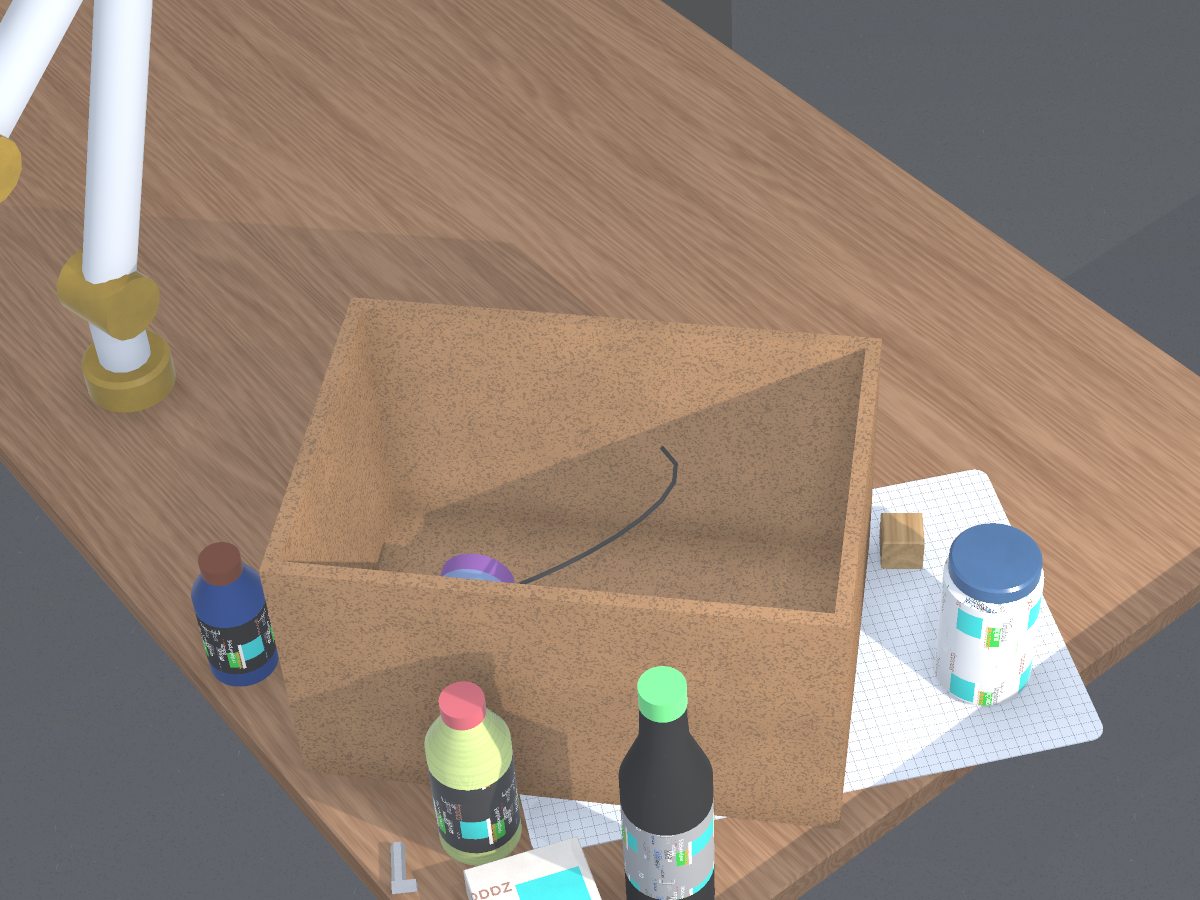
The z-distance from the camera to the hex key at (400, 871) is 1.58 m.
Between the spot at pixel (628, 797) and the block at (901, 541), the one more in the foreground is the spot at pixel (628, 797).
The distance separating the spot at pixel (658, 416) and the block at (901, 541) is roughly 0.21 m.
